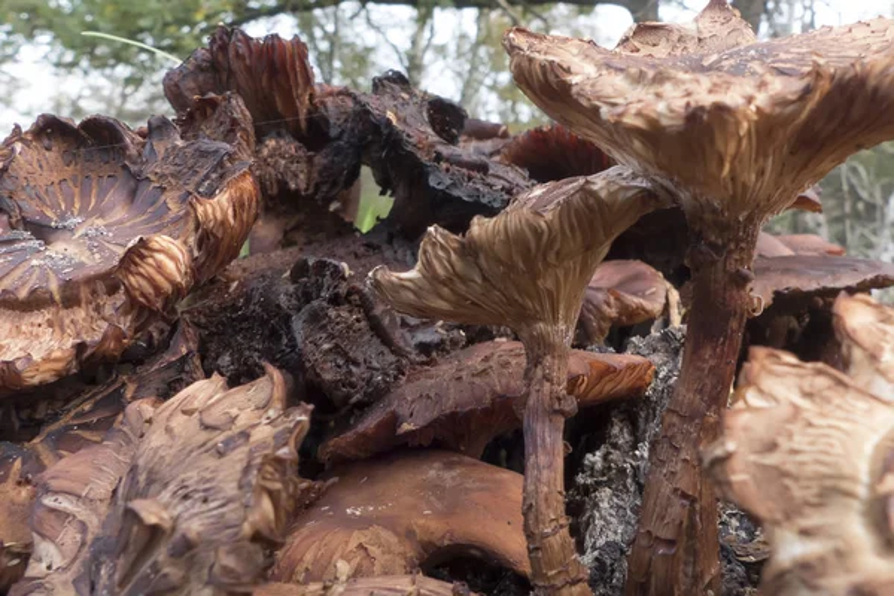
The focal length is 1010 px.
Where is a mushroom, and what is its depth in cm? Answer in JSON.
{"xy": [476, 401], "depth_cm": 20.2}
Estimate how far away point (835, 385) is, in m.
0.14
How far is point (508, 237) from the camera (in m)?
0.17
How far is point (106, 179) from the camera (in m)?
0.24
